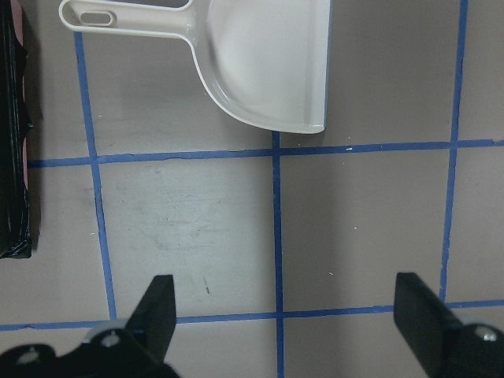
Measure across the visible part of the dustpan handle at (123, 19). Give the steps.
Real span ≈ 13.1 cm
Opposite edges: (61, 19), (194, 19)
Span in the image = 194 - 61 = 133 px
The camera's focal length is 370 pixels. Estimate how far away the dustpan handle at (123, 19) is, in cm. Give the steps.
Distance = focal length · real span / span in the image = 370 · 13.1 / 133 = 36.4 cm
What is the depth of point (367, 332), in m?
0.545
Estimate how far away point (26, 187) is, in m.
0.464
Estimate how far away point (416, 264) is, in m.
0.525
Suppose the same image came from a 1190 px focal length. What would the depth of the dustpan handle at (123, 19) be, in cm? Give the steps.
Distance = focal length · real span / span in the image = 1190 · 13.1 / 133 = 117.2 cm
